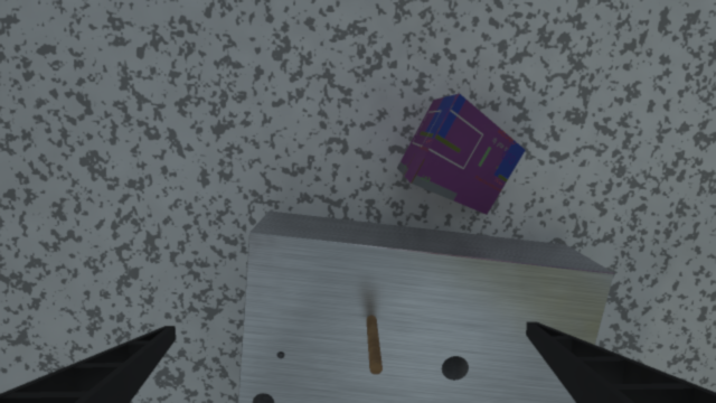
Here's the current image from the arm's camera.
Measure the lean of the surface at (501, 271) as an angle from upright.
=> Approx. 90 deg
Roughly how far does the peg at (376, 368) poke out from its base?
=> Approx. 39 millimeters
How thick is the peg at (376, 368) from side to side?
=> Approx. 5 millimeters
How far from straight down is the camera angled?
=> Approx. 12 deg
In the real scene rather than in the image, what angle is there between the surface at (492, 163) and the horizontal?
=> Approx. 42 deg
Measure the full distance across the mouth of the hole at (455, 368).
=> Approx. 14 millimeters
